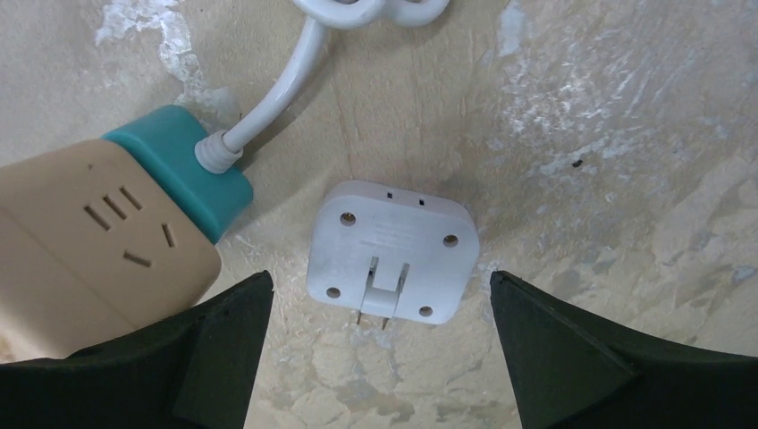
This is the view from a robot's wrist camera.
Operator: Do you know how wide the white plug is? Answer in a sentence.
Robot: The width across the white plug works out to 6.4cm.
